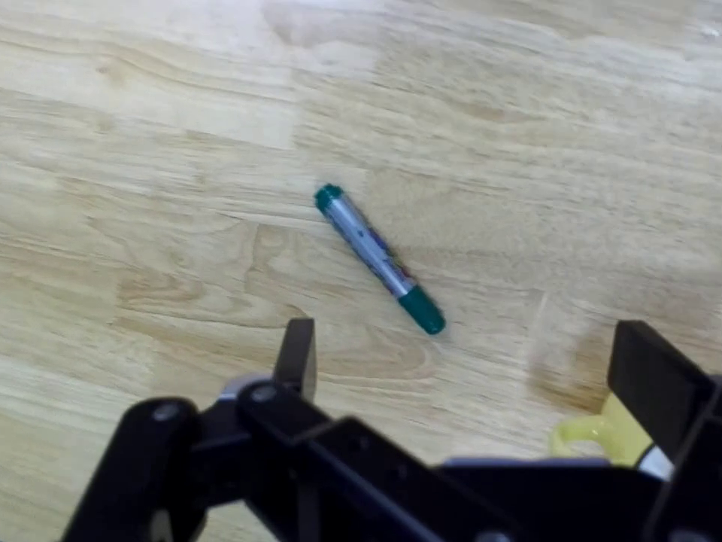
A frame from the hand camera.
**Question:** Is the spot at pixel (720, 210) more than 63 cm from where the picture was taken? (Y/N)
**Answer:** N

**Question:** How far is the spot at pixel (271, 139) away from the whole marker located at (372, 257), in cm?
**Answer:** ~10.3 cm

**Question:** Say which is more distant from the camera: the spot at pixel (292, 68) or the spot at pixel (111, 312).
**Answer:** the spot at pixel (111, 312)

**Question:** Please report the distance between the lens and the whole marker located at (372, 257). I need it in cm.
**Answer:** ~34.6 cm

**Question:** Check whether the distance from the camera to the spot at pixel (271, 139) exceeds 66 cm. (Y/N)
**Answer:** N

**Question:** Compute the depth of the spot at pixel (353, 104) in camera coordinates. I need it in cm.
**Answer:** ~34.8 cm

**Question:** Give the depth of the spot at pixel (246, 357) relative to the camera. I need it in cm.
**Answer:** ~39.7 cm

